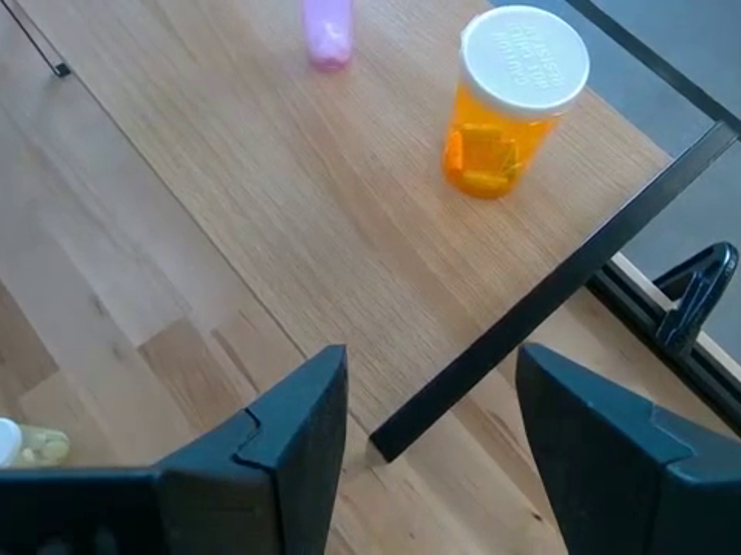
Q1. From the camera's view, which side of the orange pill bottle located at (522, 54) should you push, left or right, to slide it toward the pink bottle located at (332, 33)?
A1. right

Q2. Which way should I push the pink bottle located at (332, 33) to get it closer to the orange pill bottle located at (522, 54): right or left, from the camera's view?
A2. right

